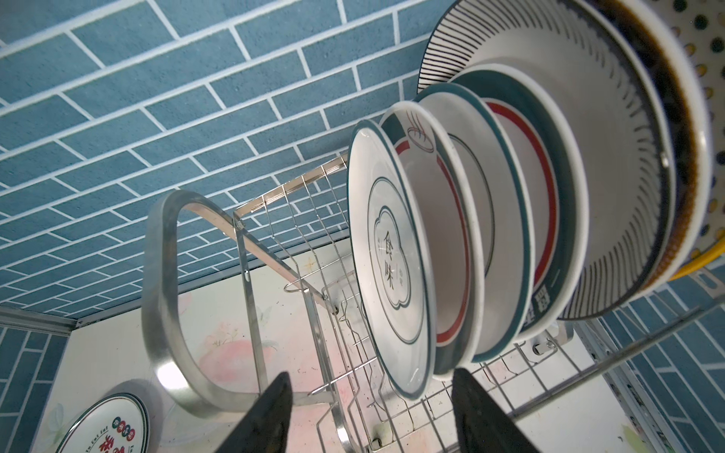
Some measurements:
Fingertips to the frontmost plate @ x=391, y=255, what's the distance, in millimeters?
Around 103 mm, I'd say.

